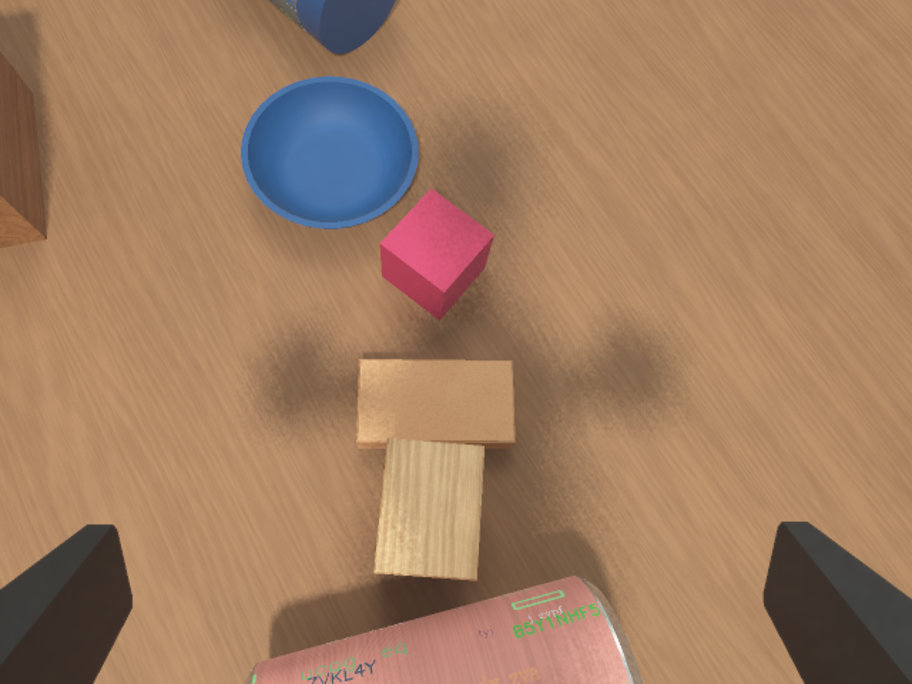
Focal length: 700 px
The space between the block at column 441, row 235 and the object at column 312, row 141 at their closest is 12mm.
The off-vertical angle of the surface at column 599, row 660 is 72°.
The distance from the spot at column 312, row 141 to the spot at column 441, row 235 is 91mm.
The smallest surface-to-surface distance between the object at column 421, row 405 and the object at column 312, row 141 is 59mm.
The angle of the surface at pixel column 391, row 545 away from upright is 90°.
